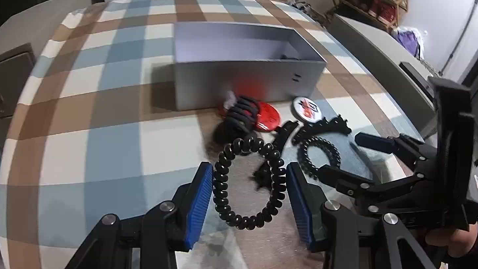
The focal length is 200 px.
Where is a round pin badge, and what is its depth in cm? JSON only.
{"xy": [306, 110], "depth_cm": 25.4}
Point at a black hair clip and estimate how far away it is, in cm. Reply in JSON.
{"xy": [337, 123], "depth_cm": 24.6}
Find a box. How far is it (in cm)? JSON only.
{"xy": [266, 62], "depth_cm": 20.5}
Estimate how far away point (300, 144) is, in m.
0.223
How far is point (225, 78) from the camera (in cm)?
20.3
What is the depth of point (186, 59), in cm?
27.1
